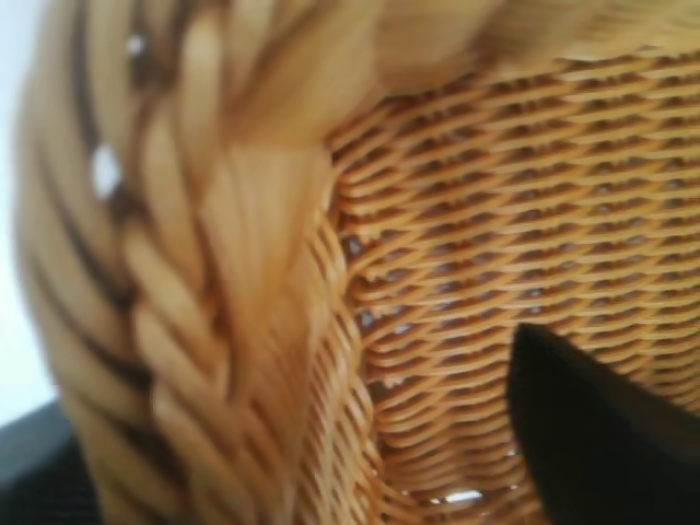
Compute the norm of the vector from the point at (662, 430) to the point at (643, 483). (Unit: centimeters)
1 centimeter.
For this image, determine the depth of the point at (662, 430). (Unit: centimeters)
8 centimeters.
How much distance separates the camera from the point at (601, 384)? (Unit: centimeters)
9 centimeters.
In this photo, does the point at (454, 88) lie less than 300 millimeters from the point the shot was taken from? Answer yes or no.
Yes.
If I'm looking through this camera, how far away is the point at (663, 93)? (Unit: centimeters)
15 centimeters.
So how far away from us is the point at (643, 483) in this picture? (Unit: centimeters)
7 centimeters.
